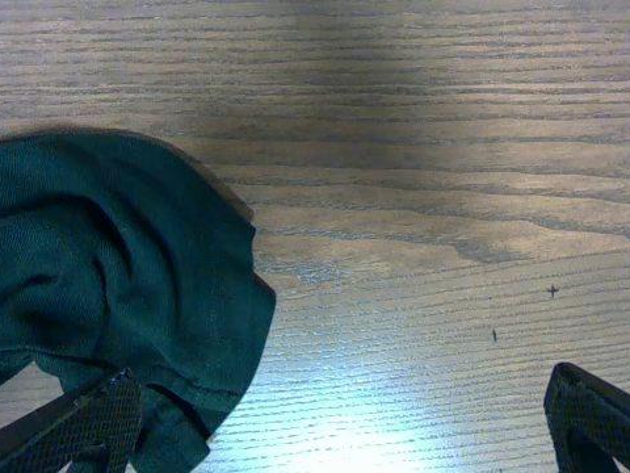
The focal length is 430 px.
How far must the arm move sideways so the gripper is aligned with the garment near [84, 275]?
10cm to the left
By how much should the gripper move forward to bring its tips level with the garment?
8cm
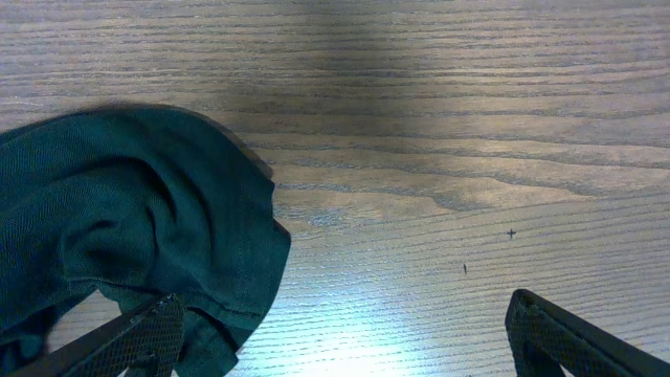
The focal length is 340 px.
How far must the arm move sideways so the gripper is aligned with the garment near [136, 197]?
10cm to the left
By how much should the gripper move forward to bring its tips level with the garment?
8cm
